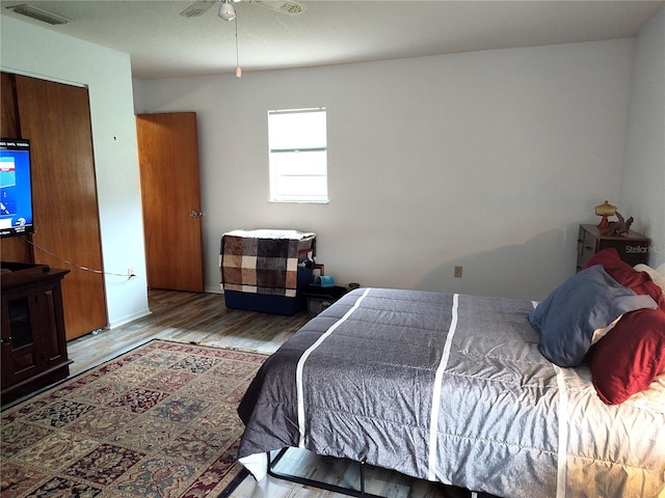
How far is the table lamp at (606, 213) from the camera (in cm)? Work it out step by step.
Endpoints: (605, 200), (605, 228)
True span ≈ 20.7 cm
Span in pixels = 228 − 200 = 28 px
Focal length ≈ 450 px
Depth = focal length × true span / span in pixels = 450 × 20.7 / 28 = 332.7 cm
